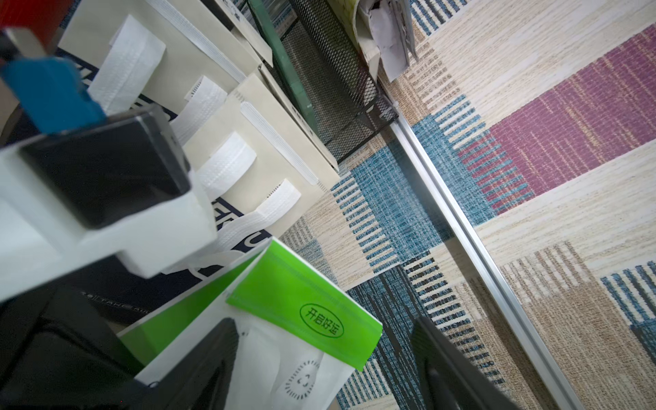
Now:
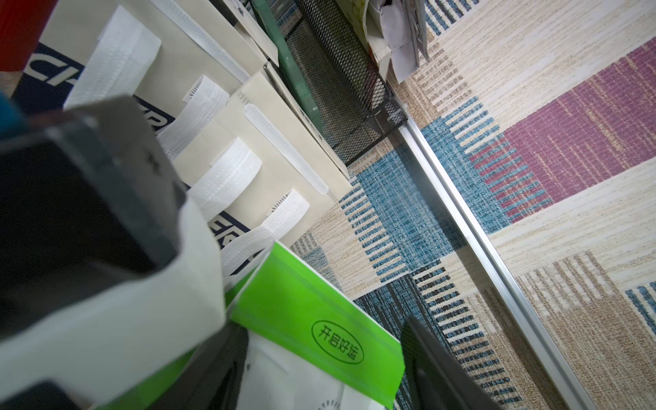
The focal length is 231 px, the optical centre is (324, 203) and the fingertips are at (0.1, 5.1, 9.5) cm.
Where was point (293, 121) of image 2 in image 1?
[285, 117]
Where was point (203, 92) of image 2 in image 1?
[203, 91]
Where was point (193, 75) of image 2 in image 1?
[194, 76]
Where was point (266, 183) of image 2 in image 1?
[260, 174]
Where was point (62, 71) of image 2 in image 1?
[78, 73]
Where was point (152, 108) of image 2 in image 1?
[158, 105]
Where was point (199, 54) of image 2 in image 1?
[200, 56]
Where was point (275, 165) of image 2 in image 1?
[268, 157]
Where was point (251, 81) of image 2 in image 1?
[247, 80]
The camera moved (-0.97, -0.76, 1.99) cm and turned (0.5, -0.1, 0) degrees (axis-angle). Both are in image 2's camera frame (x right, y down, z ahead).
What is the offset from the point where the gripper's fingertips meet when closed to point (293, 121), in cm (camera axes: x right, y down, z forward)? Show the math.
Same point in image 1: (285, 117)
Lens distortion: small
With the camera's turn undone = (285, 117) rotated by (-0.5, 0.1, 0) degrees = (286, 119)
Parallax in x = 286 − 293 = -7 px, too small to triangulate
Depth ≈ 17.8 cm
Right of the camera ≈ -2.4 cm
Down from the camera ≈ -5.9 cm
Offset = (right, down, depth) − fingertips = (-2.4, -5.9, 17.8) − (0.1, 5.1, 9.5) = (-2.5, -11.0, 8.3) cm
If I closed now, would that point be between the fingertips? no
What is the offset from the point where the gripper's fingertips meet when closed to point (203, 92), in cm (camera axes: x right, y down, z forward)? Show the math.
Same point in image 1: (203, 91)
Lens distortion: small
With the camera's turn undone = (203, 91) rotated by (-0.5, 0.1, 0) degrees = (204, 94)
Parallax in y = 94 − 92 = 2 px, too small to triangulate
Depth ≈ 18.8 cm
Right of the camera ≈ -9.8 cm
Down from the camera ≈ -8.4 cm
Offset = (right, down, depth) − fingertips = (-9.8, -8.4, 18.8) − (0.1, 5.1, 9.5) = (-9.9, -13.5, 9.3) cm
If I closed now, would that point be between the fingertips? no
